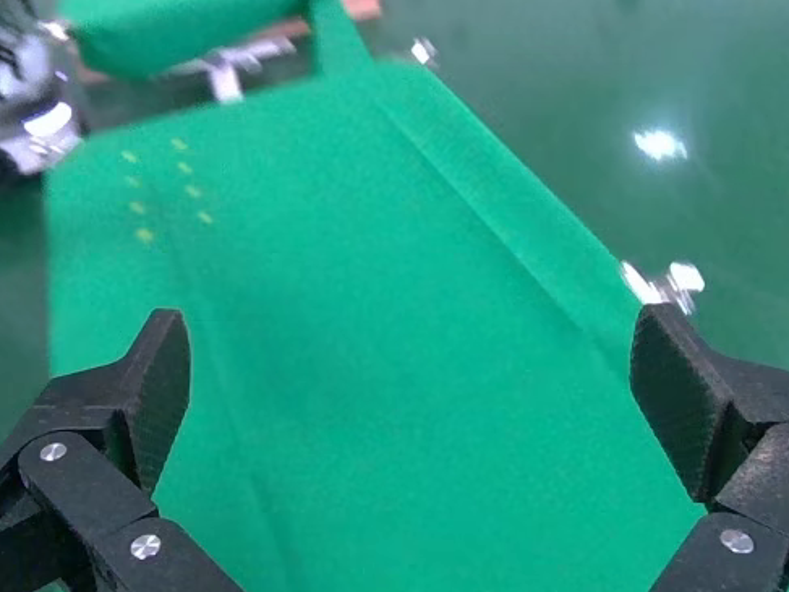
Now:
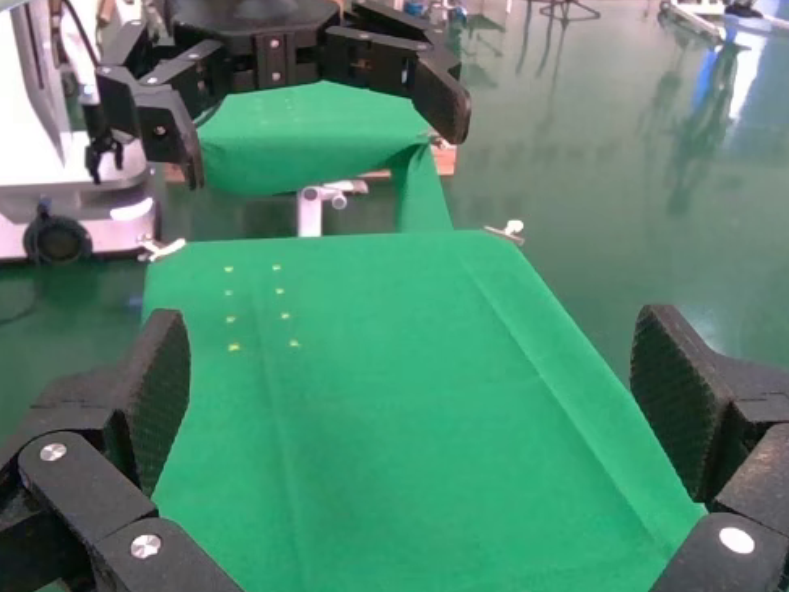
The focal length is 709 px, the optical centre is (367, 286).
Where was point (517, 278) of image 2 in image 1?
[435, 101]
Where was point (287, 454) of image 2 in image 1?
[212, 333]
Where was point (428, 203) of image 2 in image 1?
[341, 41]
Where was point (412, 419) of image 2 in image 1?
[336, 270]
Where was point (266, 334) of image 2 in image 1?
[176, 218]
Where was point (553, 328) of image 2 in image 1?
[476, 146]
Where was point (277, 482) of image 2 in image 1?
[205, 362]
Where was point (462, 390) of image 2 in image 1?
[385, 229]
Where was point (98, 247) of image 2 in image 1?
[24, 167]
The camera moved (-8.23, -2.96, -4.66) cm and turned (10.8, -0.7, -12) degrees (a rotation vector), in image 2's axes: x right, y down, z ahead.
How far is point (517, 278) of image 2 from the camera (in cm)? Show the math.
Match in image 1: (435, 101)
Lens distortion: small
Without the rotation = (435, 101) rotated by (-10.8, 0.7, 12) degrees = (464, 256)
Shift in x = 464 − 517 = -53 px
Pixels from centre = 464 − 367 = 97 px
Depth = (focal length × move right − pixels from centre × move ahead) / shift = (709 × (-8.23) − 97 × (-4.66)) / (-53) = (-5835.07 − (-452.02)) / (-53) = -5383.05 / (-53) = 101.6 cm
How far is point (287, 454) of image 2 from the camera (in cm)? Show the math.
Match in image 1: (212, 333)
Lens distortion: small
Without the rotation = (212, 333) rotated by (-10.8, 0.7, 12) degrees = (196, 436)
Shift in x = 196 − 287 = -91 px
Pixels from centre = 196 − 367 = -171 px
Depth = (focal length × move right − pixels from centre × move ahead) / shift = (709 × (-8.23) − (-171) × (-4.66)) / (-91) = (-5835.07 − 796.86) / (-91) = -6631.93 / (-91) = 72.9 cm
